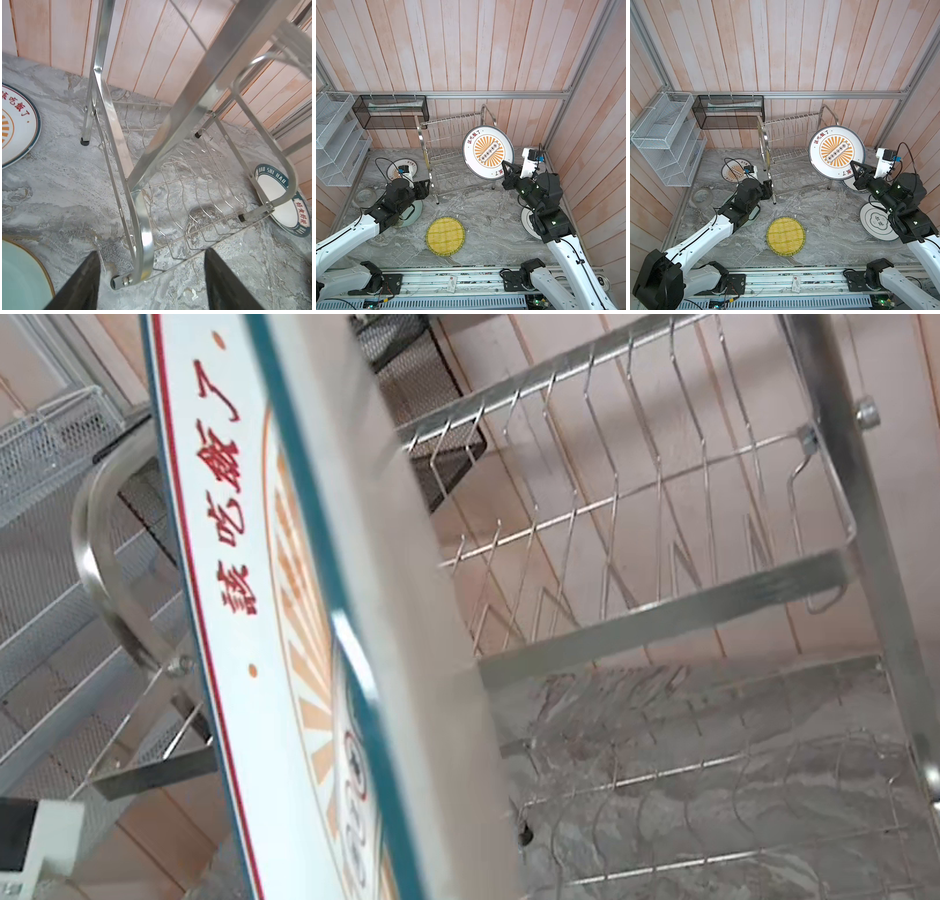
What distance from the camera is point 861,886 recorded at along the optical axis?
0.469 metres

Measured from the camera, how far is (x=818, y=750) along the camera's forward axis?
55.9 cm

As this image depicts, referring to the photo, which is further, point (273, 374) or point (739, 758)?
point (739, 758)

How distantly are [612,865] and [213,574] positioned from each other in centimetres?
45.7

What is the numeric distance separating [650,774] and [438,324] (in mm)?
390

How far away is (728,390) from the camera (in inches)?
22.46

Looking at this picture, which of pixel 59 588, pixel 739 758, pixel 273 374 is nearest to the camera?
pixel 273 374

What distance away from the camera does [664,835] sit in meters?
0.577

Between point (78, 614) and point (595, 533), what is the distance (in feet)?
1.594

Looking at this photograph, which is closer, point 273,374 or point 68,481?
point 273,374

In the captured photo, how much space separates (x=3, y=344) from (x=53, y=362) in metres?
0.046

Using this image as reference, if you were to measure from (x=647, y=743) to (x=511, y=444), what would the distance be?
0.277 m

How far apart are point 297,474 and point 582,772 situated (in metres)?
0.631

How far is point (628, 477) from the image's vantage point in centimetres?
65.9

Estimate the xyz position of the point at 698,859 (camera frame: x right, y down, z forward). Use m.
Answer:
(0.164, 0.169, 0.545)

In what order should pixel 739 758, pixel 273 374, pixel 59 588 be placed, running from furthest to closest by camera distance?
pixel 59 588 → pixel 739 758 → pixel 273 374

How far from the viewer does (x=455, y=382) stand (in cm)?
61.9

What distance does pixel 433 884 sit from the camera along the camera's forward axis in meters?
0.062

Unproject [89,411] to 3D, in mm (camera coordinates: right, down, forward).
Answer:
(-356, -175, 760)

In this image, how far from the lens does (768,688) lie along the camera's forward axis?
0.633 meters

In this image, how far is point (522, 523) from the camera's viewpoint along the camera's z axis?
0.747 metres

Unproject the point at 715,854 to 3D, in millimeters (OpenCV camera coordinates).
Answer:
(176, 165, 540)
